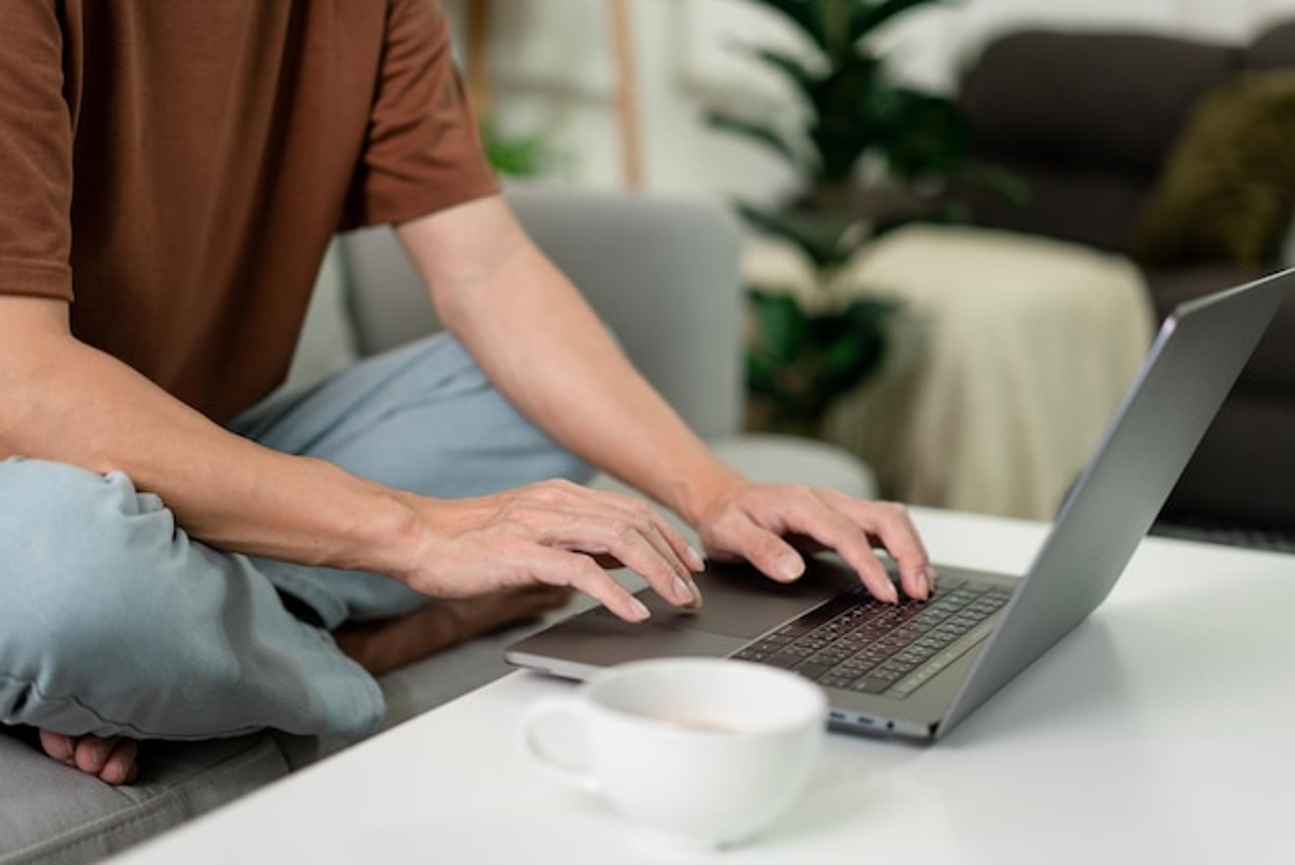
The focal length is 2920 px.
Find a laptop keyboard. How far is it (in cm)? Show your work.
Position in the image: (880, 638)
Opposite edges: (733, 657), (1002, 607)
Size in the image = √((1002 − 733)² + (657 − 607)²) = 274 px
Actual size ≈ 12.9 cm
Distance from the camera = focal length × actual size / size in the image = 2920 × 12.9 / 274 = 137.5 cm
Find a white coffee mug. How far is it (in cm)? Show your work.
Position in the image: (685, 743)
Opposite edges: (524, 737), (818, 750)
Size in the image = √((818 − 524)² + (750 − 737)²) = 294 px
Actual size ≈ 11.6 cm
Distance from the camera = focal length × actual size / size in the image = 2920 × 11.6 / 294 = 115.2 cm
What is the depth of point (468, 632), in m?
1.663
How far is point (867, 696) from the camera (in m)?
1.291
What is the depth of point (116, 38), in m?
1.574
